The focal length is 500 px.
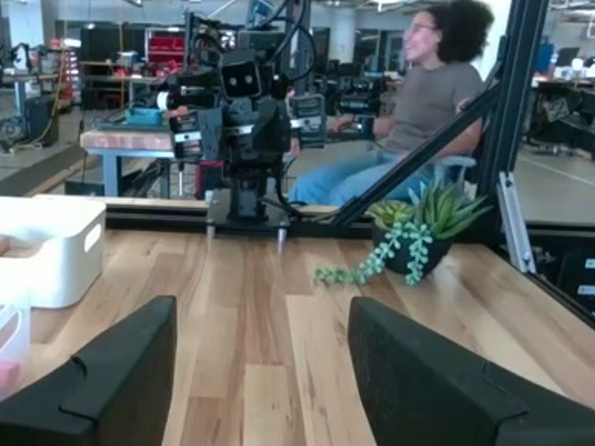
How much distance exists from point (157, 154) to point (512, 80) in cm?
122.4

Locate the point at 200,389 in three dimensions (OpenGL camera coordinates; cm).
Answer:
(-7.7, -13.2, -38.3)

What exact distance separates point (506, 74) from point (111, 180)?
1.389 metres

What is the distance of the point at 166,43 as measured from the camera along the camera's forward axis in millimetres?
4264

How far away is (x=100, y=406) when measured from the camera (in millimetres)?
58

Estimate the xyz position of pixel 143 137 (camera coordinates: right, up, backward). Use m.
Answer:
(-0.528, 0.293, -1.656)

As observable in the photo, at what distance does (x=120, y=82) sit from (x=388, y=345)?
484.0cm

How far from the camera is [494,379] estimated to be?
0.243ft

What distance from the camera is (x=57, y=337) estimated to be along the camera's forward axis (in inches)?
16.94

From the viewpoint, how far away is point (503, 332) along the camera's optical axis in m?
0.525

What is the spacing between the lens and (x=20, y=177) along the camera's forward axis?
12.773 feet

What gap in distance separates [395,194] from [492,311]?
256mm

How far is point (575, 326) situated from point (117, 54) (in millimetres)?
4615

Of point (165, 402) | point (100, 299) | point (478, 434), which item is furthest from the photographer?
point (100, 299)

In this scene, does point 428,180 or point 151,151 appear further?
point 151,151

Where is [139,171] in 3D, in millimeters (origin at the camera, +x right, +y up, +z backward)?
(-692, 225, -2105)

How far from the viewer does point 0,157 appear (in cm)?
461.4

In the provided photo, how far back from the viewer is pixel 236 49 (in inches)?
25.01

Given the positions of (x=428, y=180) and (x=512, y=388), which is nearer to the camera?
(x=512, y=388)

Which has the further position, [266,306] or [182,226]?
[182,226]

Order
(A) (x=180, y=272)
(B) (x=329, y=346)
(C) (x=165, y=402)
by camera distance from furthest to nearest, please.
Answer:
(A) (x=180, y=272) → (B) (x=329, y=346) → (C) (x=165, y=402)

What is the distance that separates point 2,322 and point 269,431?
0.668 feet

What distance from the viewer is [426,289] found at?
0.609 meters
